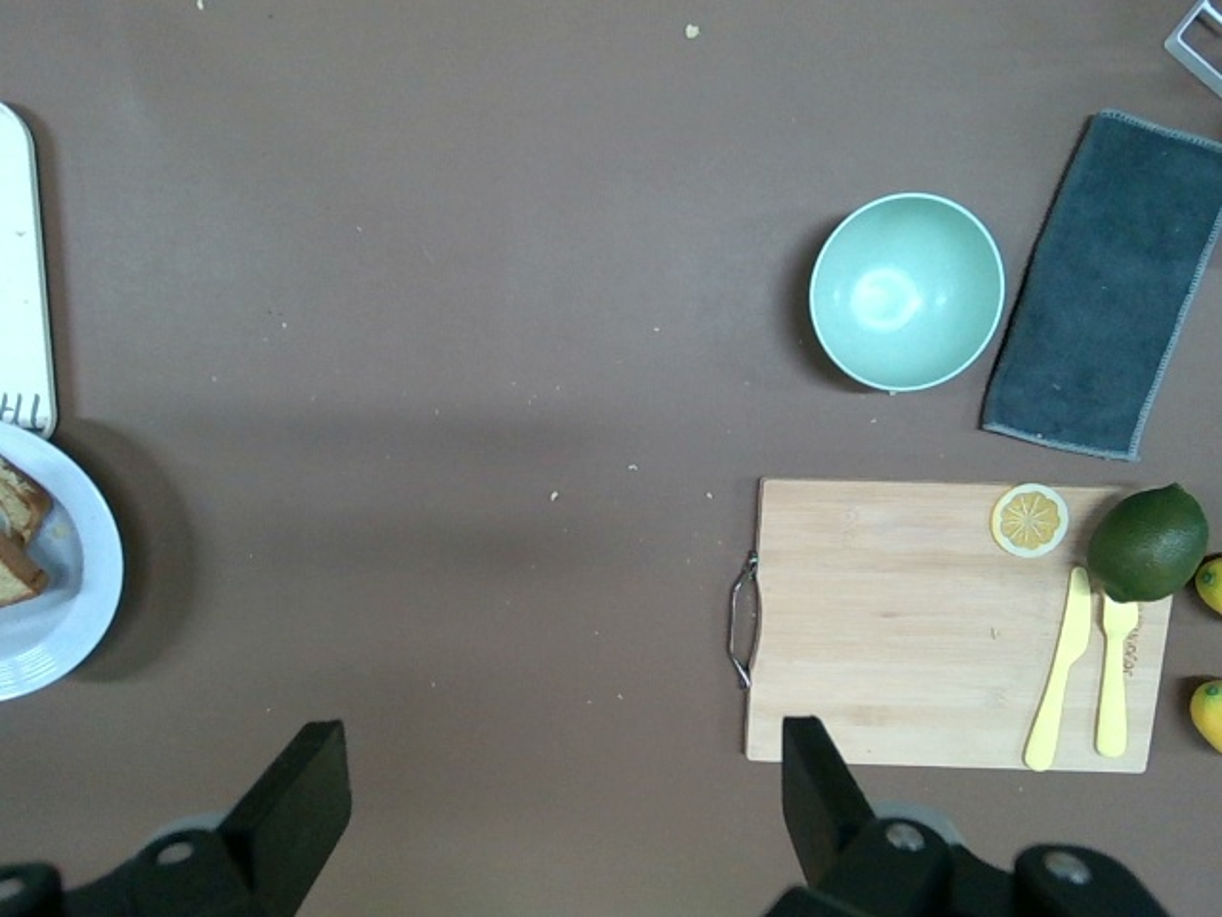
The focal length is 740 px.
Query: width of the lemon slice less than 11 cm?
A) No
B) Yes
Result: B)
Query: Which horizontal direction must the wooden cutting board at x=917, y=631 itself travel to be centred in the picture?
A) right
B) left
Result: B)
Query: Considering only horizontal position, should the lemon slice be moved right or left to be centred in the frame?
A) left
B) right
Result: A)
